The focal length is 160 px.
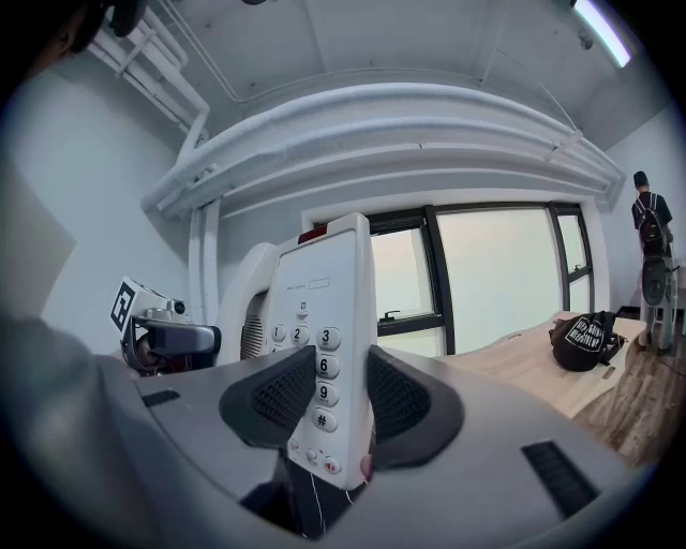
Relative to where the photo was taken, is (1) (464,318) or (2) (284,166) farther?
(1) (464,318)

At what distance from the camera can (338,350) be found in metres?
0.100

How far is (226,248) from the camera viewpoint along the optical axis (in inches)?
43.75

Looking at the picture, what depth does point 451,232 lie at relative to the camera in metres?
1.184

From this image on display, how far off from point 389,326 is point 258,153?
4.671 feet

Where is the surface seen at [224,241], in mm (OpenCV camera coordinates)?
(-961, -238, 1120)

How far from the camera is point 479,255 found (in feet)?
3.713

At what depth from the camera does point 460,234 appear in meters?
1.172

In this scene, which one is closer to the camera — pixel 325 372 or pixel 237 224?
pixel 325 372

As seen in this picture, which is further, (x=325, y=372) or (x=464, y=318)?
(x=464, y=318)

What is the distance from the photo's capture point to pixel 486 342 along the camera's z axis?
1049 millimetres

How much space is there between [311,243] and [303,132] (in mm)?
853

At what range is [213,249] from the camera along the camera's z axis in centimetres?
90.9

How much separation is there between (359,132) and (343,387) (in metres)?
0.956

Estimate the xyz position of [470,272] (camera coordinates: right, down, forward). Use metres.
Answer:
(1.025, 0.012, 1.130)

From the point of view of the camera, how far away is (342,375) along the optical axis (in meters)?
0.095

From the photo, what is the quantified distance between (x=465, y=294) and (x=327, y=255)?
141.5 centimetres
